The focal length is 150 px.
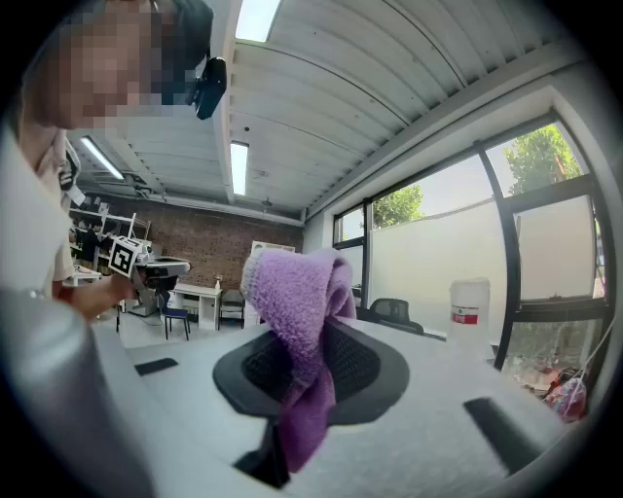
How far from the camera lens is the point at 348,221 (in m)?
2.855

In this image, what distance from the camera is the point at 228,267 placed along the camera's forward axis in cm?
306.8

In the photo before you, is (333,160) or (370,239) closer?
(333,160)

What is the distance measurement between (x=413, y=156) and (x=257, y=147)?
1854mm

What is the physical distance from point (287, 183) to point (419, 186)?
206.2cm

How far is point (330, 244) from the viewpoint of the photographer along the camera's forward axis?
2.970 m

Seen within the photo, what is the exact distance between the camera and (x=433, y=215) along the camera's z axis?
129.6 cm

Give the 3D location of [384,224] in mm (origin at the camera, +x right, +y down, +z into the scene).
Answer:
(1013, -308, 1986)

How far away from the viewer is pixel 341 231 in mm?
3022

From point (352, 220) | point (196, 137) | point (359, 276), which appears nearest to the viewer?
point (196, 137)

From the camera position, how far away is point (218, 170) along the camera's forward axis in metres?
2.099

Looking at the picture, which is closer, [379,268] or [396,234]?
[396,234]

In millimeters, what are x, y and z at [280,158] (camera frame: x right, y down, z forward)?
(-464, -1235, 1864)

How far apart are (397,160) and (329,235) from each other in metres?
1.872

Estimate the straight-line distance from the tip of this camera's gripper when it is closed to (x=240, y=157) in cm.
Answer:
184.7

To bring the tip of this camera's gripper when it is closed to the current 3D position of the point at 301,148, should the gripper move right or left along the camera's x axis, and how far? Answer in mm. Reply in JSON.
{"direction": "left", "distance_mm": 153}

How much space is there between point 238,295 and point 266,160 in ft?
8.955

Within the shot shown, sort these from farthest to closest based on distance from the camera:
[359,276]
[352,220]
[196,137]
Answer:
[352,220], [359,276], [196,137]

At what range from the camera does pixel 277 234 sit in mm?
3655

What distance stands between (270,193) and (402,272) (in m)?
2.761

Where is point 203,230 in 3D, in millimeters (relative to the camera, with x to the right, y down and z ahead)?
(-2525, -357, 2908)

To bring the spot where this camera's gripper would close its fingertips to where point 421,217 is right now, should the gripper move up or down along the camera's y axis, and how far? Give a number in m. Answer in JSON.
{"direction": "up", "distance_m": 0.375}

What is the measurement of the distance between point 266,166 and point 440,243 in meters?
2.492

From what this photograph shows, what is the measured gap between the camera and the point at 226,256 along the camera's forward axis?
10.106 ft

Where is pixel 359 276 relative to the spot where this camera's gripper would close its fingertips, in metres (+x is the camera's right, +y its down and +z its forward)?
(0.764, 0.462, 2.223)

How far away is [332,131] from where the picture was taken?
54.74 inches
